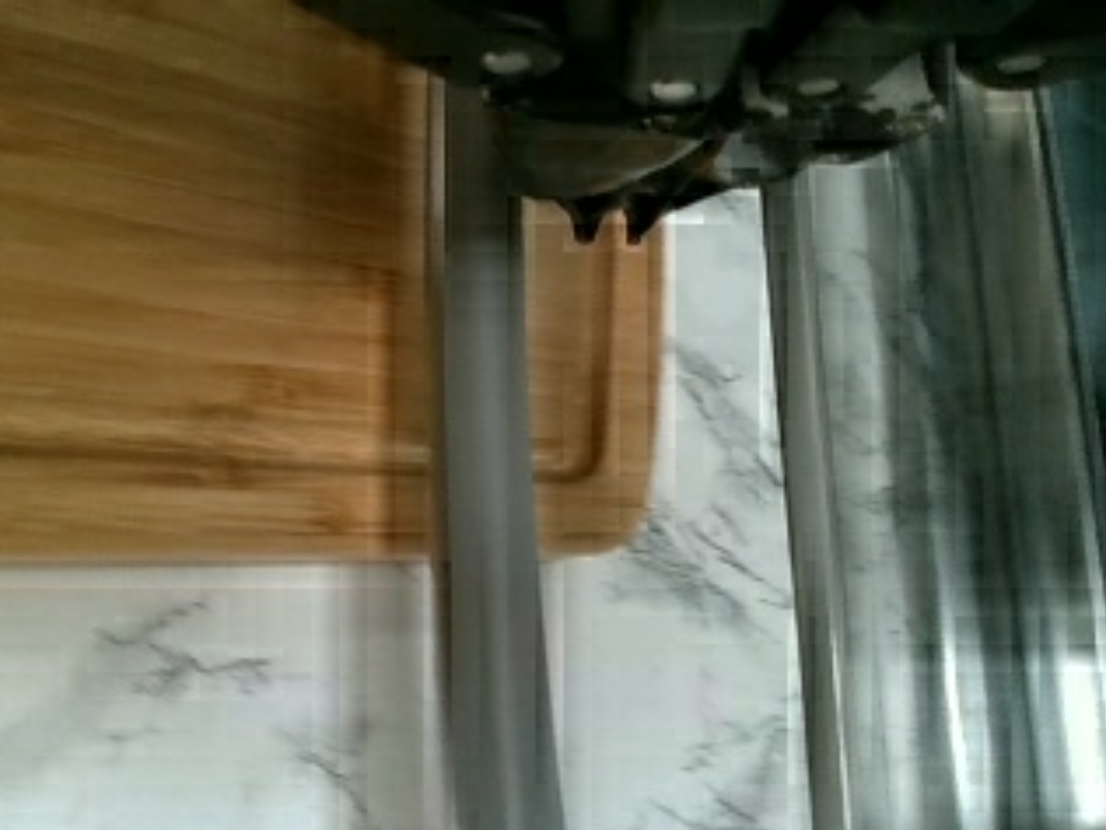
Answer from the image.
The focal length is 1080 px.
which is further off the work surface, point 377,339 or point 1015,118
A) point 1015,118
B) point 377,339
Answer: A
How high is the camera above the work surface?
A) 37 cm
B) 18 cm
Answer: B
